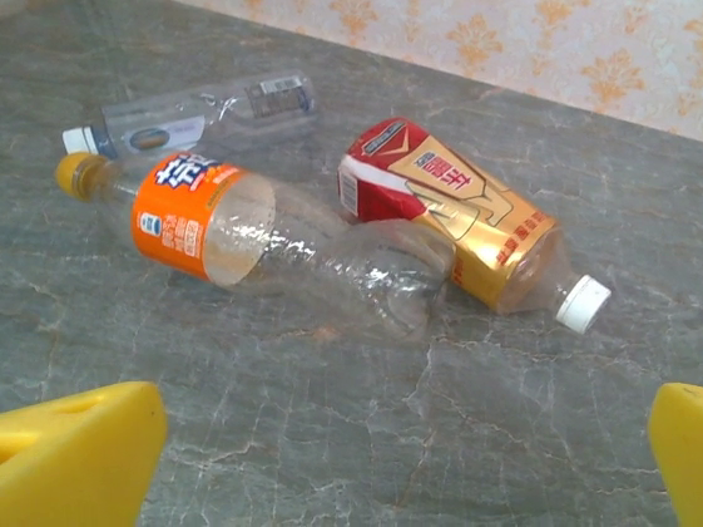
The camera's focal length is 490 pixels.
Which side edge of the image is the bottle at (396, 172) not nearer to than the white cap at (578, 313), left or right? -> right
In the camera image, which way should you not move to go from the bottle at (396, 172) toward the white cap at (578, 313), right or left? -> left
